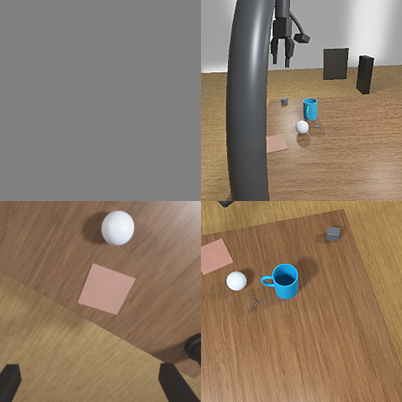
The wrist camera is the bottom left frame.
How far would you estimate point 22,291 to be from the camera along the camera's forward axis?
3.824 ft

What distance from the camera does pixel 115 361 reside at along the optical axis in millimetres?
1526

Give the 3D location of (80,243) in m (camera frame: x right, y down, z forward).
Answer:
(-0.040, -0.115, 0.359)

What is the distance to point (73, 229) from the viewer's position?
1.134ft

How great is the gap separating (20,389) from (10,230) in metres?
1.70

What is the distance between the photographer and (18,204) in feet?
1.04

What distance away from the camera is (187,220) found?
1.155ft

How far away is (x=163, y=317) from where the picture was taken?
460 mm

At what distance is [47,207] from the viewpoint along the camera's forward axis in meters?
0.32

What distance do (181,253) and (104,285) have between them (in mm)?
171

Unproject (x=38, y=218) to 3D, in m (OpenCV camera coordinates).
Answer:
(-0.115, -0.154, 0.332)

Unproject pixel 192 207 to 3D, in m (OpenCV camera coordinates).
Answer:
(0.168, -0.171, 0.342)

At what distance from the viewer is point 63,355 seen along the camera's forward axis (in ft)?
4.80

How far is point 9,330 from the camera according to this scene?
1.31 metres
